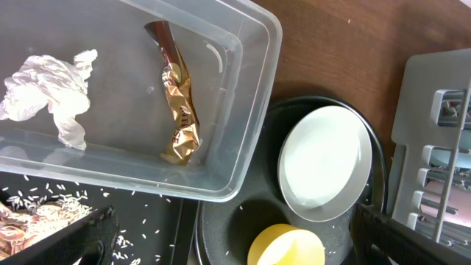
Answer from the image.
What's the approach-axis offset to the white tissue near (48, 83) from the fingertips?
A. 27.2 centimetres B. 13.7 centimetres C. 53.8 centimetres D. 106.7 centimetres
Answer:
B.
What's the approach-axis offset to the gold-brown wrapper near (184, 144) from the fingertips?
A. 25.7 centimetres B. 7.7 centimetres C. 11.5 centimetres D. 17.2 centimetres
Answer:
D.
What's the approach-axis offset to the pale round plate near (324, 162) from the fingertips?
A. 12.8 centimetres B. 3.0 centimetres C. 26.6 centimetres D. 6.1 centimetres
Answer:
C.
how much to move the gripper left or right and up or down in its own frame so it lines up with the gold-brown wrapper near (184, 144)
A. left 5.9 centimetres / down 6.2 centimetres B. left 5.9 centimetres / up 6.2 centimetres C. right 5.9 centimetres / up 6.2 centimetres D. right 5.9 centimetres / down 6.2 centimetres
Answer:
A.
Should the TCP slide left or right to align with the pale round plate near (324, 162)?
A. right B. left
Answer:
A.
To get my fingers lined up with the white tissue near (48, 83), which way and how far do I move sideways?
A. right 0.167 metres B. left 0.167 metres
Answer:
B.
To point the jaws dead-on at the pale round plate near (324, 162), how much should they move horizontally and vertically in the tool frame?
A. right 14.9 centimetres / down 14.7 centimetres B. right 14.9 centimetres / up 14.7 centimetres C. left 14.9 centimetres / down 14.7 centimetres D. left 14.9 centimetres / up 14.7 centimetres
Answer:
A.
